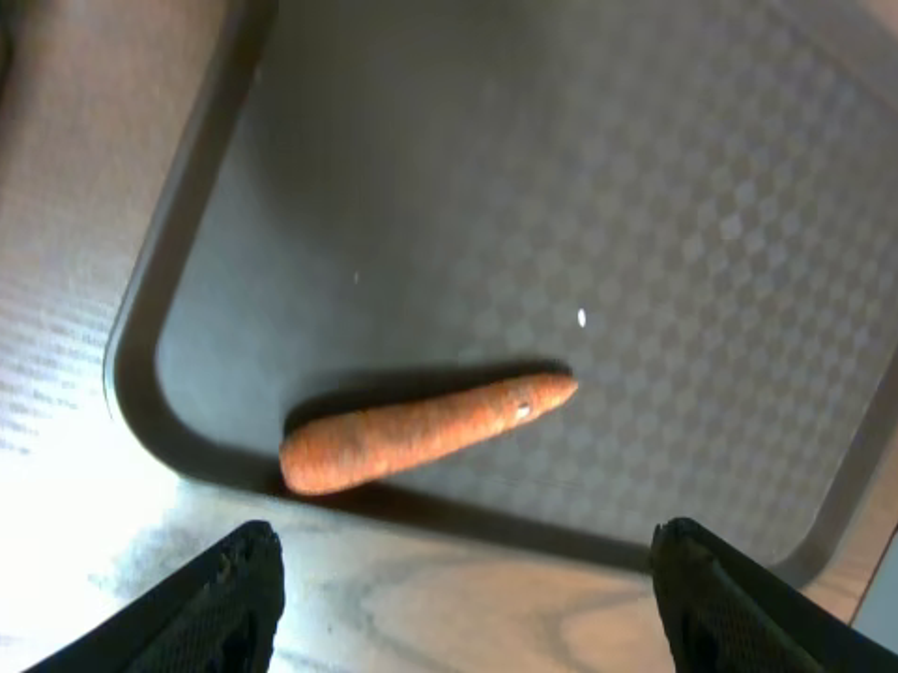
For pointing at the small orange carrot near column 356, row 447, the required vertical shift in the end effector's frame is down.
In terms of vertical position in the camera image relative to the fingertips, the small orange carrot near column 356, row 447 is further up.
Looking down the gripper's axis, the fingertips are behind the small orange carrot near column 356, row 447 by 11.7 cm.
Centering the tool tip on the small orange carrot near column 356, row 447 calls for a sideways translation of 4.0 cm to the left.
